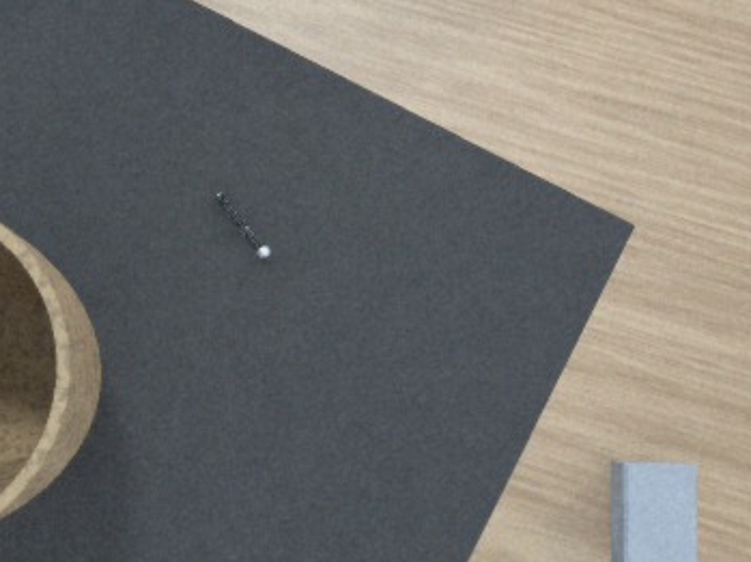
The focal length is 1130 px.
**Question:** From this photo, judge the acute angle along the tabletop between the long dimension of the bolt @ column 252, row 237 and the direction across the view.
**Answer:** about 51 deg

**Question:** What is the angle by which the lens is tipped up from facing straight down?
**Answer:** about 7 deg

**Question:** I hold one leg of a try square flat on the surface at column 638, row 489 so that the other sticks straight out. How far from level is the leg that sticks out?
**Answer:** about 87 deg

